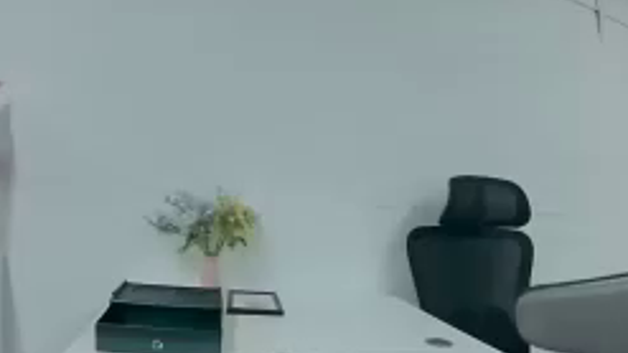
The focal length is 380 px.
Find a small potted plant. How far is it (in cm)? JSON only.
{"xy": [207, 222], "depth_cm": 102.9}
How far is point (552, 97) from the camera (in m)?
1.483
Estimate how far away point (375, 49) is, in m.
1.331
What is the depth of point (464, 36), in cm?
140.6
